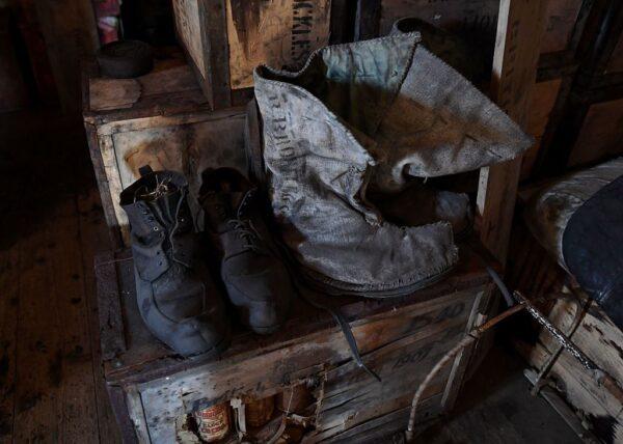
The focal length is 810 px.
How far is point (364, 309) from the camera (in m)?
1.384
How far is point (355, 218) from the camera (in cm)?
135.1
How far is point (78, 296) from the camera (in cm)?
198.5
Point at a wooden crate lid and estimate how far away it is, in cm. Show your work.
Position in the image: (301, 323)
Endpoints: (102, 335), (488, 279)
Size in pixels = √((488 − 102)² + (335 − 279)²) = 390 px
Real size ≈ 65.6 cm
Depth = focal length × real size / size in pixels = 810 × 65.6 / 390 = 136.2 cm
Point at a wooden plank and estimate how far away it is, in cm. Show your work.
Position in the image: (314, 364)
Endpoints: (145, 405), (463, 330)
Size in pixels = √((463 − 145)² + (405 − 330)²) = 327 px
Real size ≈ 56.7 cm
Depth = focal length × real size / size in pixels = 810 × 56.7 / 327 = 140.4 cm
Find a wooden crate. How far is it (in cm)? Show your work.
Position in the image: (156, 131)
Endpoints: (91, 149), (243, 108)
Size in pixels = √((243 − 91)² + (149 − 108)²) = 157 px
Real size ≈ 30.2 cm
Depth = focal length × real size / size in pixels = 810 × 30.2 / 157 = 155.8 cm
